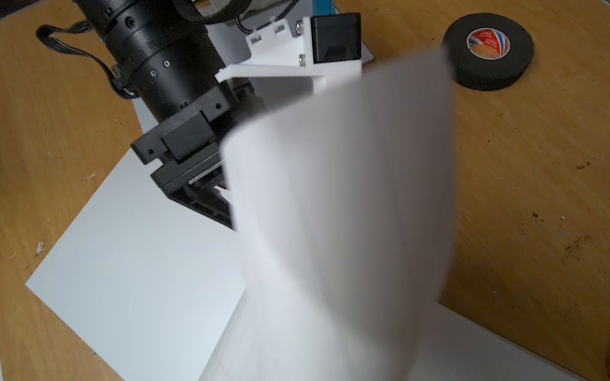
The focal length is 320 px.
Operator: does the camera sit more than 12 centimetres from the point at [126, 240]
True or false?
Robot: True.
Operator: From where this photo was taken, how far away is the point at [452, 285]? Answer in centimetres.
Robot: I'd estimate 26.4 centimetres.
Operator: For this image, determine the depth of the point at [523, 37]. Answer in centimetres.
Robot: Looks like 34.8 centimetres.
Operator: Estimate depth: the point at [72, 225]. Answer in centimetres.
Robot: The depth is 30.9 centimetres.
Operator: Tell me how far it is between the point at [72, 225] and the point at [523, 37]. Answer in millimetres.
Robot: roughly 495 millimetres
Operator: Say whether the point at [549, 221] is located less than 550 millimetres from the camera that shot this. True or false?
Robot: True.
